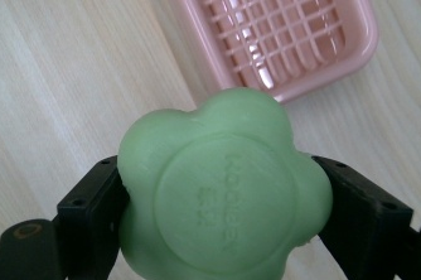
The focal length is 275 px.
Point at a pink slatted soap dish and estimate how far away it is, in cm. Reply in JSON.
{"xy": [358, 53], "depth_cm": 13.3}
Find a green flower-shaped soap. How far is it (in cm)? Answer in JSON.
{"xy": [223, 197], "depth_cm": 6.8}
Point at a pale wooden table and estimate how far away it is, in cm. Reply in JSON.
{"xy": [19, 95], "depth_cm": 16.4}
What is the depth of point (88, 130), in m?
0.17
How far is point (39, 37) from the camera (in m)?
0.16
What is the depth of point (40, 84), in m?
0.16
